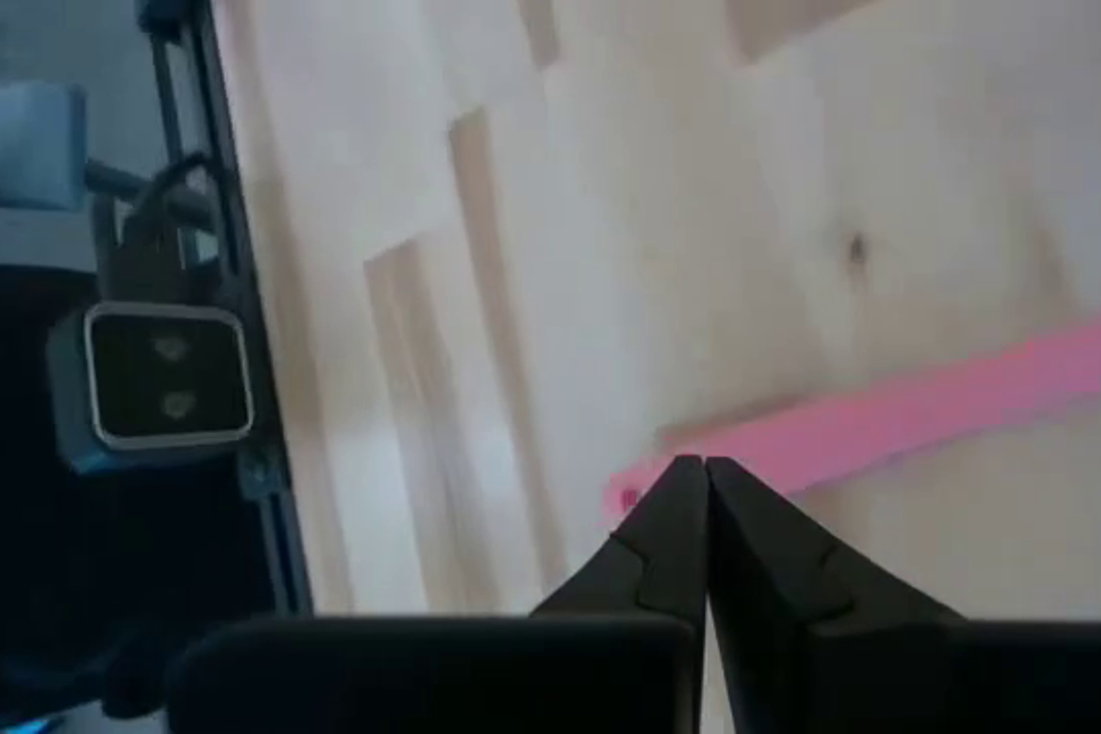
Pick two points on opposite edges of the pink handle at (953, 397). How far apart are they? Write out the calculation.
Actual span: about 1.3 cm
Endpoints: (944, 367), (965, 433)
Span in the image = sqrt((965 - 944)^2 + (433 - 367)^2) = 69 px
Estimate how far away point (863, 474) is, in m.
0.136
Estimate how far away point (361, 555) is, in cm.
21.0
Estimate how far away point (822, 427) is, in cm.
14.0
